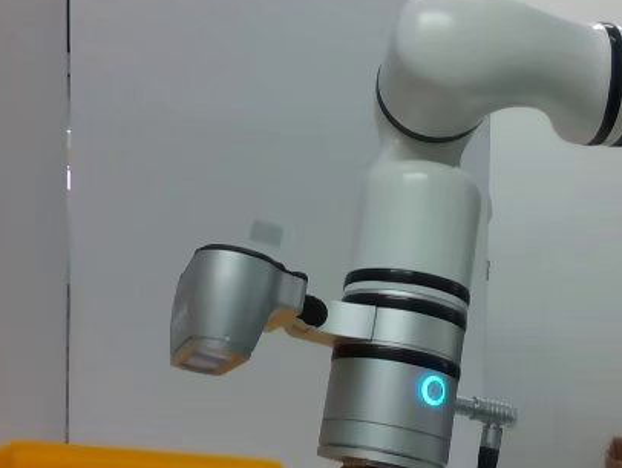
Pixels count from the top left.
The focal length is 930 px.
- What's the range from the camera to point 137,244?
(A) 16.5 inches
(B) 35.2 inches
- (B) 35.2 inches
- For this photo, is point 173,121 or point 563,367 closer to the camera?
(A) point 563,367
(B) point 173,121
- (B) point 173,121
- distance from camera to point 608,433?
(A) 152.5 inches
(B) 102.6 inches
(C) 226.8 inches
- (B) 102.6 inches
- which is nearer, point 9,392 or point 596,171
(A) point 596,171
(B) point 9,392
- (B) point 9,392
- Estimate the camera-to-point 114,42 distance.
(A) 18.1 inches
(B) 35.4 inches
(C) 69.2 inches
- (B) 35.4 inches
